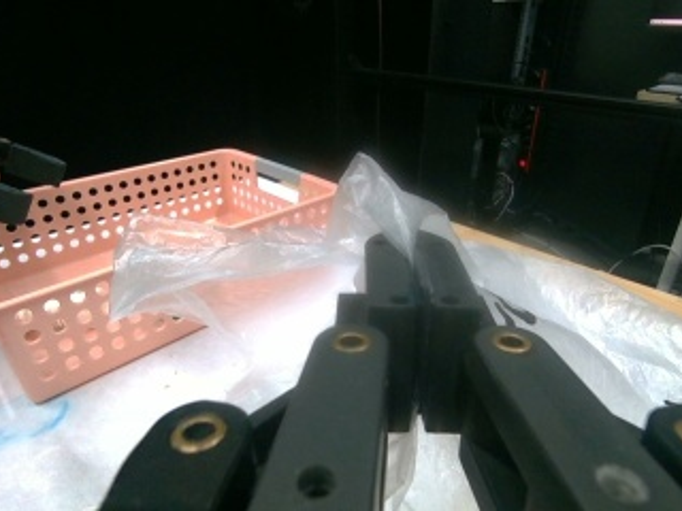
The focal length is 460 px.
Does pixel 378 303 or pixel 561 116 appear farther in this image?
pixel 561 116

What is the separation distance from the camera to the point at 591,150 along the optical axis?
1674 millimetres

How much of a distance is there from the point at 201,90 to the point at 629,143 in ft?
4.629

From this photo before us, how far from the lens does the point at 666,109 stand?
865 mm

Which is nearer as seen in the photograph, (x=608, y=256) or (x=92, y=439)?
(x=92, y=439)

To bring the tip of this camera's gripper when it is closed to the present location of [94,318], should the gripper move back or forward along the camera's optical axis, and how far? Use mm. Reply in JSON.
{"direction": "forward", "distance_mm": 204}

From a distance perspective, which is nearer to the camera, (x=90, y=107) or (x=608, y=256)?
(x=90, y=107)

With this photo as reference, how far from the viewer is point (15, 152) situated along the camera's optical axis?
388 millimetres

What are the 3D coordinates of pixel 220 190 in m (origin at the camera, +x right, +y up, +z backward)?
(-0.147, 0.080, -0.578)

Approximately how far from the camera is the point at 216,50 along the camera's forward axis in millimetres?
1297

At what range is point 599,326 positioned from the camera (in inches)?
13.85

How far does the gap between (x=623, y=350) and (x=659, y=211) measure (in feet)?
4.836

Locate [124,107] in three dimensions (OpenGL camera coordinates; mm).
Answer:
(-519, 356, -1141)

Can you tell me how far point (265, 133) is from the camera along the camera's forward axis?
1552 millimetres

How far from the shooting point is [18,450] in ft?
0.929

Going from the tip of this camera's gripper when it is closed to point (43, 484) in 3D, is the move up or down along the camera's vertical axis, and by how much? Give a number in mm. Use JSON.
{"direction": "down", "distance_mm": 119}

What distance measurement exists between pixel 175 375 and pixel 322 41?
122.9cm

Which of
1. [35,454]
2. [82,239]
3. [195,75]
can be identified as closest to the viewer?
[35,454]

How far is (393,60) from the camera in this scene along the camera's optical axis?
4.704 ft

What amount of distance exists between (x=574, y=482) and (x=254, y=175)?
1.685ft

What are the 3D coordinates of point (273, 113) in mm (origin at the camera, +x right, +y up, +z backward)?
(-220, 467, -1542)

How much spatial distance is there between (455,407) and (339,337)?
0.085 feet

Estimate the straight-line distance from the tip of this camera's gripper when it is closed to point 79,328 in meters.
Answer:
0.276

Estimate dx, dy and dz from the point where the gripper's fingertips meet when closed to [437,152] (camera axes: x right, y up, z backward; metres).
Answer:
(0.313, 0.355, -1.438)

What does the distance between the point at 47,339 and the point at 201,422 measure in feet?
0.970

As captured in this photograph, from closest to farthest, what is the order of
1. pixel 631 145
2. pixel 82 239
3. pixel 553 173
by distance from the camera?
pixel 82 239, pixel 631 145, pixel 553 173

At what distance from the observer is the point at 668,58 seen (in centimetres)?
154.9
